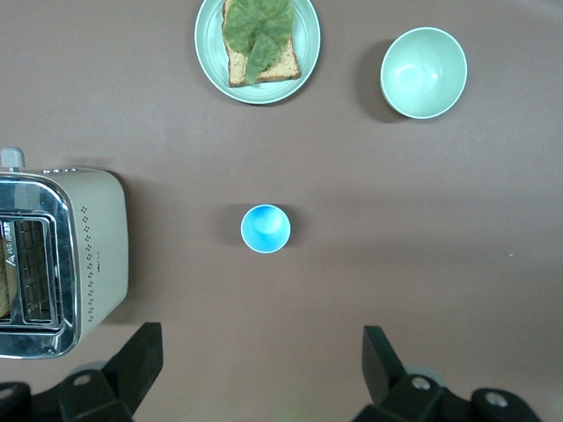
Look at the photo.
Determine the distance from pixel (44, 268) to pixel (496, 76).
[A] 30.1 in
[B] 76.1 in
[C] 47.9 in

[A] 30.1 in

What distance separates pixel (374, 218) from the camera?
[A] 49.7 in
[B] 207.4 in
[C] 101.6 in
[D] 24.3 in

[D] 24.3 in

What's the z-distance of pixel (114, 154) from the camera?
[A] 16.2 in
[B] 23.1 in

[B] 23.1 in

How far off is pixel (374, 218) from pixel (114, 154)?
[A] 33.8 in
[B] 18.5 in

[B] 18.5 in

